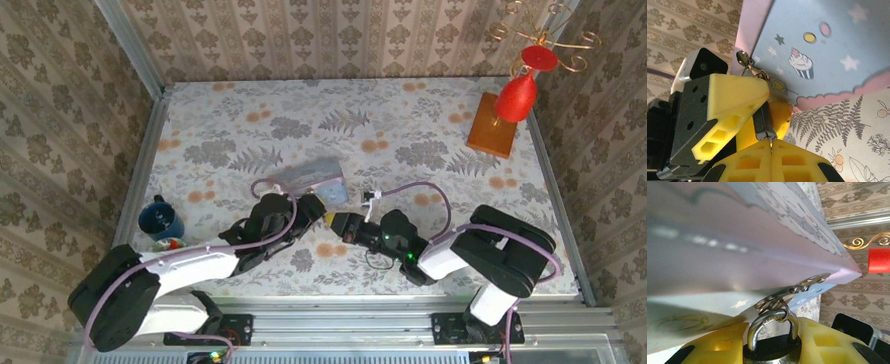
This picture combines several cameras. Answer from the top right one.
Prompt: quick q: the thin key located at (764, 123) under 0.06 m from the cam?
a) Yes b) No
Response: b)

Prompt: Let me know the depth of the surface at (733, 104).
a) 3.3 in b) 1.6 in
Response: a)

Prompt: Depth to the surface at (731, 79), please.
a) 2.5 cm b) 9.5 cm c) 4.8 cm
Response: b)

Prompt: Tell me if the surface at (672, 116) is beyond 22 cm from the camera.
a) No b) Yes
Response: a)

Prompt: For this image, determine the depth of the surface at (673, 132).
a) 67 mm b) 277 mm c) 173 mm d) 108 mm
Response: d)

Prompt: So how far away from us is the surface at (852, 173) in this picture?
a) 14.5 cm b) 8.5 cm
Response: a)

